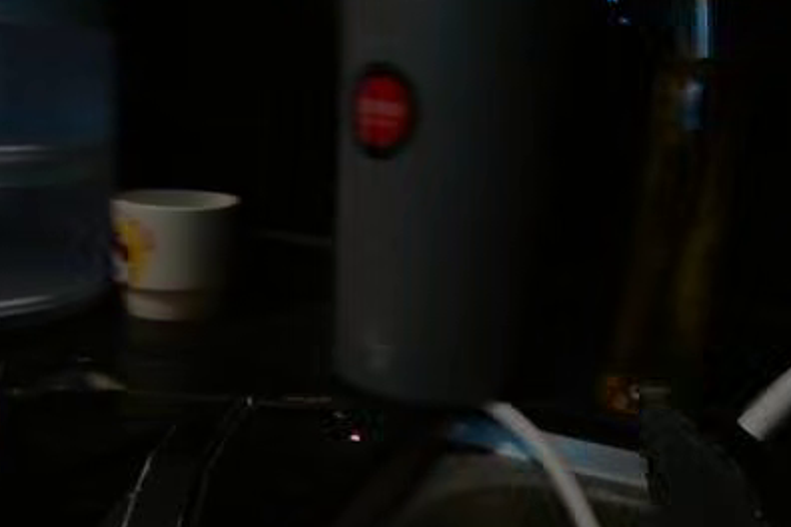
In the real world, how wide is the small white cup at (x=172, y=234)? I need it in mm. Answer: Best guess: 77 mm.
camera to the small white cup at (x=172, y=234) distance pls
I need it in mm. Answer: Looks like 541 mm.
